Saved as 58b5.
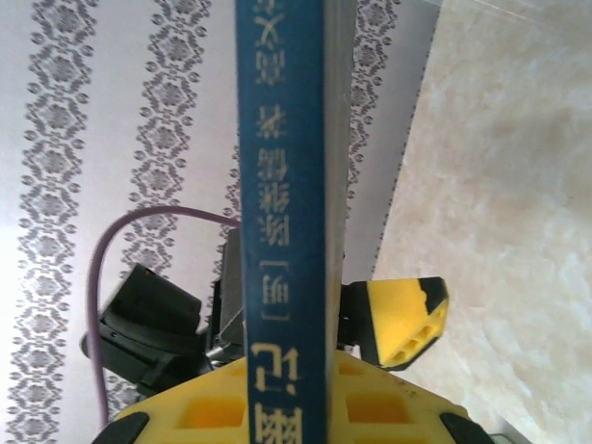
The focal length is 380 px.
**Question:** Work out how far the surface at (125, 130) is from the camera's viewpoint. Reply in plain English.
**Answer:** The scene depth at the surface at (125, 130) is 51.7cm.

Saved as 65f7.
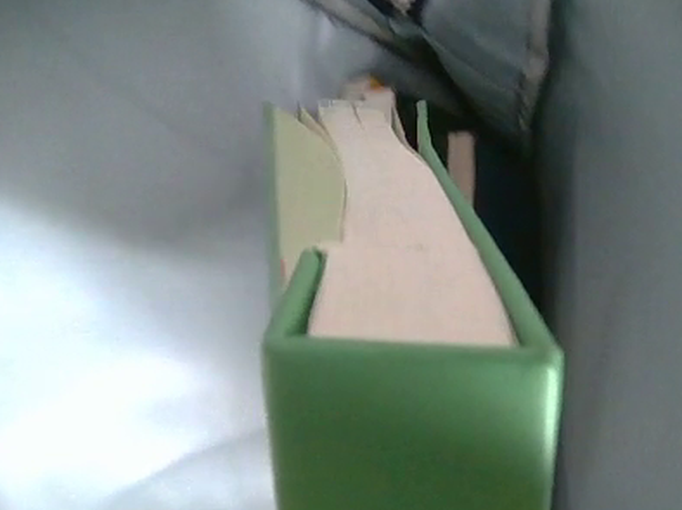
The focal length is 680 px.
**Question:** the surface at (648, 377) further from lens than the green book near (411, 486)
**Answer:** Yes

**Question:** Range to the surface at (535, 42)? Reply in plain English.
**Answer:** From the lens, the surface at (535, 42) is about 27.5cm away.

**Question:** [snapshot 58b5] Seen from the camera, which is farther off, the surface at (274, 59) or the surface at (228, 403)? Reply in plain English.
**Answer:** Seen from the camera, of the surface at (274, 59) and the surface at (228, 403) the further one is the surface at (228, 403).

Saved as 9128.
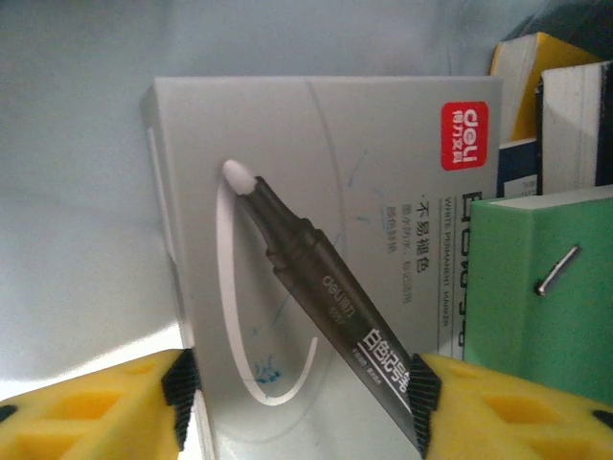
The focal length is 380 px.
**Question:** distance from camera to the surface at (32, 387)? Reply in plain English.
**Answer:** Seen from the camera, the surface at (32, 387) lies at a depth of 11.4cm.

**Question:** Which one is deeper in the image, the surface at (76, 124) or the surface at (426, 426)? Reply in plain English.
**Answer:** Looking at the surface at (426, 426) and the surface at (76, 124), the one further back is the surface at (76, 124).

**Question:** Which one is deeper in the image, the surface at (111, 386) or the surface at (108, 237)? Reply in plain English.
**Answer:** Between the surface at (108, 237) and the surface at (111, 386), the more distant from the lens is the surface at (108, 237).

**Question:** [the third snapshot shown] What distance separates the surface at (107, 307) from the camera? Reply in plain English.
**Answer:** Along the camera's viewing axis, the surface at (107, 307) is 11.9cm out.

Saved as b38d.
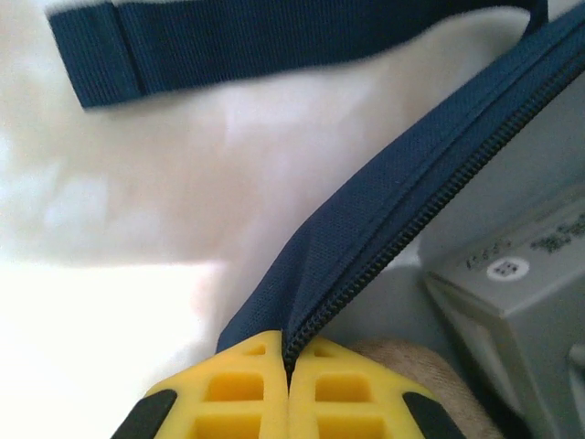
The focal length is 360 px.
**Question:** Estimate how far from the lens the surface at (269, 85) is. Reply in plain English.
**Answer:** The z-distance from the camera to the surface at (269, 85) is 11.3cm.

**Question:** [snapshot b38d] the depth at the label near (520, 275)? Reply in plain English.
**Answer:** Along the camera's viewing axis, the label near (520, 275) is 10.1cm out.

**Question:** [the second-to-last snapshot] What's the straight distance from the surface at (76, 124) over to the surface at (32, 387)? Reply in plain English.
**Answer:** Measured point to point, the surface at (76, 124) and the surface at (32, 387) are 8.1cm apart.

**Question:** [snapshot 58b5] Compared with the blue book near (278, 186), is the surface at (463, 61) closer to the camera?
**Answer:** No

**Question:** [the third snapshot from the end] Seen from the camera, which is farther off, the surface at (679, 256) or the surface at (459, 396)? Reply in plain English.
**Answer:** In terms of distance to the camera, between the surface at (679, 256) and the surface at (459, 396) the larger belongs to the surface at (679, 256).

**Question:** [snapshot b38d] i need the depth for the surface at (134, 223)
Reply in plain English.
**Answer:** The estimated depth of the surface at (134, 223) from the camera is 11.3cm.

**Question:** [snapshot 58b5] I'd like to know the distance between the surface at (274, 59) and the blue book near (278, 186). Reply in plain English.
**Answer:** Between the surface at (274, 59) and the blue book near (278, 186), the distance is 1.5cm.

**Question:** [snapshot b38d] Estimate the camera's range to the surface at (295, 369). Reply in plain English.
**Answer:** The camera is separated from the surface at (295, 369) by 7.1cm.

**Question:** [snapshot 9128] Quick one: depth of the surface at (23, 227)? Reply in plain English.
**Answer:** The z-distance from the camera to the surface at (23, 227) is 10.6cm.

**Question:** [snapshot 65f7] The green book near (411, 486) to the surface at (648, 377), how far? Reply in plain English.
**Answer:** The distance of the green book near (411, 486) from the surface at (648, 377) is about 21.6cm.

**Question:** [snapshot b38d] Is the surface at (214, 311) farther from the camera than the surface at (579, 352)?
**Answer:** Yes

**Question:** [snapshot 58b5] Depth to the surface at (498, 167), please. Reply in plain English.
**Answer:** Seen from the camera, the surface at (498, 167) lies at a depth of 37.5cm.

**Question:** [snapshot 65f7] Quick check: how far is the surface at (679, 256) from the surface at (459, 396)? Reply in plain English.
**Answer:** In the real scene, the surface at (679, 256) and the surface at (459, 396) are separated by 21.1cm, point to point.

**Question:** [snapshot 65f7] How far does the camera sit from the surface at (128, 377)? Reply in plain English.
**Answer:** The estimated depth of the surface at (128, 377) from the camera is 26.3cm.

